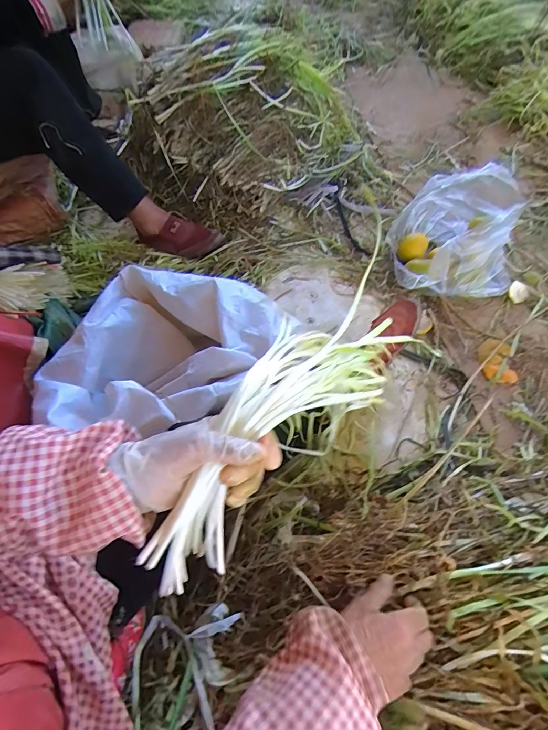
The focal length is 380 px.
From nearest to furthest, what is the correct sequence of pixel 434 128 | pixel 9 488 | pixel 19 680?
pixel 9 488 < pixel 19 680 < pixel 434 128

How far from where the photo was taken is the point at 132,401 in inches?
22.46

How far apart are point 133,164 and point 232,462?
1.050 metres

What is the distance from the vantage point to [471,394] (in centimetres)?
76.4

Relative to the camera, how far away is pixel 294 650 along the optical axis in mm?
321

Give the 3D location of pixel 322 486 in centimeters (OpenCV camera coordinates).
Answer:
(8.1, 20.6, 63.6)

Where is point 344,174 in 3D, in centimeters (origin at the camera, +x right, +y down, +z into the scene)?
(20.5, -55.7, 110.2)

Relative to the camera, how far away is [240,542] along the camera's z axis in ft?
1.794

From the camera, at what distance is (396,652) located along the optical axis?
1.112ft

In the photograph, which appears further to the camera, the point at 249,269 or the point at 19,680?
the point at 249,269

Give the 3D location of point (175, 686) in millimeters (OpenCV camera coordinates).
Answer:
(-118, 385, 450)

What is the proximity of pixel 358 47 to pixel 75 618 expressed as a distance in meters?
2.064

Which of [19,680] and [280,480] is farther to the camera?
[280,480]

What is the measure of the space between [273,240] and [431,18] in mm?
1403

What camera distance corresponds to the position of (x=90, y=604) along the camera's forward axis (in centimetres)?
37.3

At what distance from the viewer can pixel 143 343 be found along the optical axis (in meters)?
0.712

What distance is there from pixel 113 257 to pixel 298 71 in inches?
28.29

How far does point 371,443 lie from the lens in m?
0.685

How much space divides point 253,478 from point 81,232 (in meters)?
1.016

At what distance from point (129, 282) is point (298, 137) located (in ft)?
2.271

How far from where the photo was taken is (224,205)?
3.312 ft

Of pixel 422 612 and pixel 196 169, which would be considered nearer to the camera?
pixel 422 612

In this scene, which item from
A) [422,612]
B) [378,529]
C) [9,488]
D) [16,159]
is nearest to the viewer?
[9,488]
